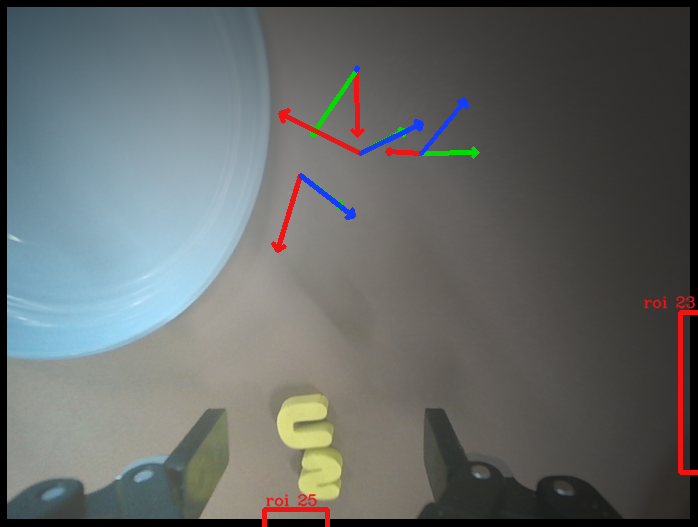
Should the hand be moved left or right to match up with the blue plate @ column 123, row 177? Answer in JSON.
{"answer": "left"}
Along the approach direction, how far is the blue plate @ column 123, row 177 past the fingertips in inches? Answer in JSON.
{"answer_in": 0.3}
